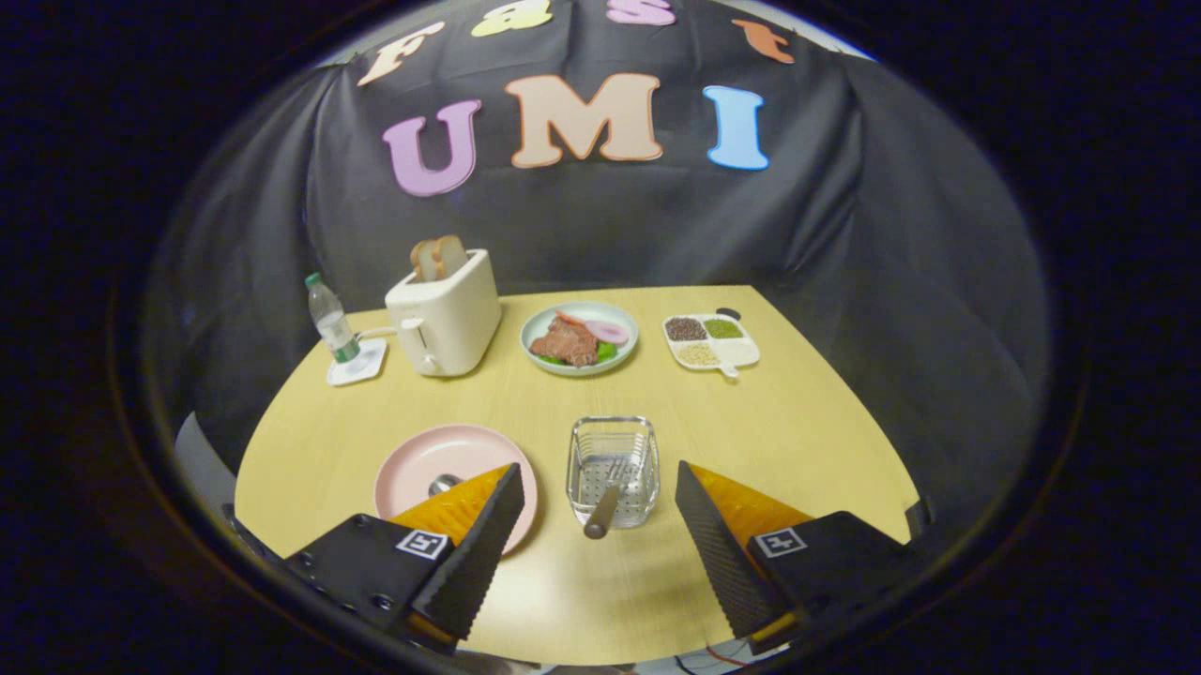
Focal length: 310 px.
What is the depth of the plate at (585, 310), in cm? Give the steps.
True size ≈ 20.5 cm
Edges: (520, 338), (637, 338)
Size in pixels = 637 - 520 = 117 px
Depth = focal length · true size / size in pixels = 310 · 20.5 / 117 = 54.3 cm
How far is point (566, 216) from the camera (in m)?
0.676
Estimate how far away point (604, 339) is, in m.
0.509
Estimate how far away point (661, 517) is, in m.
0.276
